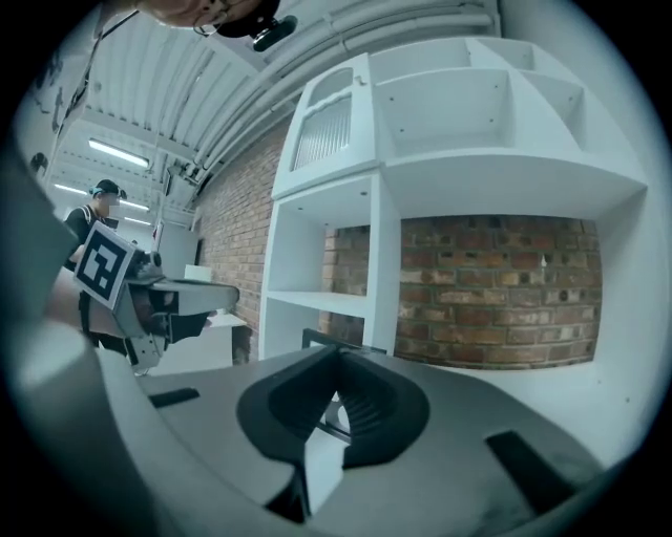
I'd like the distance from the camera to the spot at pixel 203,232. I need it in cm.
192.3
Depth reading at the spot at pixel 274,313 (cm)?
44.9
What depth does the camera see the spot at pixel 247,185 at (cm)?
134.1
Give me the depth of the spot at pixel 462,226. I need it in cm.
43.5
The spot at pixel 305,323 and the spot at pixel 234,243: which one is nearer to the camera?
spot at pixel 305,323
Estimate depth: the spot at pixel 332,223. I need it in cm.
52.8
